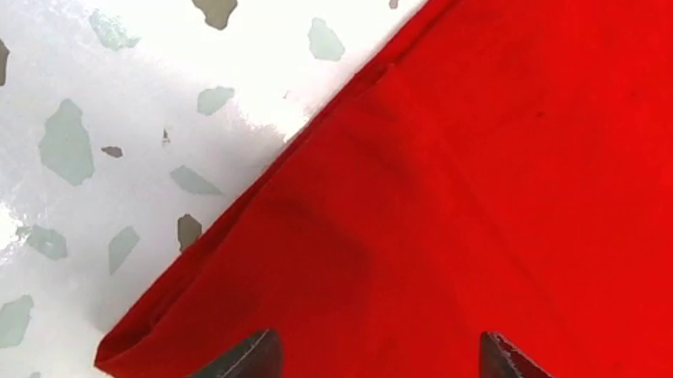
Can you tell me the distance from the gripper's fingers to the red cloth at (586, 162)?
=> 11.8 centimetres
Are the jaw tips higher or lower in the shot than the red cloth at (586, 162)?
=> lower
